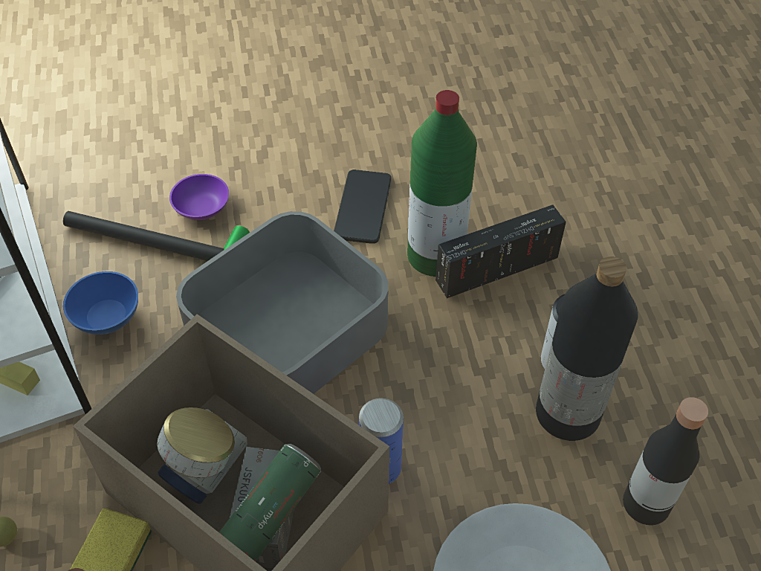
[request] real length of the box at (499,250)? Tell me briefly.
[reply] The longest measurement of the box at (499,250) is around 0.7 ft.
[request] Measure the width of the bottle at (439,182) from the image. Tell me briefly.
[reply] The true width of the bottle at (439,182) is 0.3 ft.
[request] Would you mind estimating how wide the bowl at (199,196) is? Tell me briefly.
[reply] The bowl at (199,196) is roughly 0.3 ft across.
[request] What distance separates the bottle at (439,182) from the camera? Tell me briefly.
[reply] The camera sees the bottle at (439,182) at a depth of 4.2 ft.
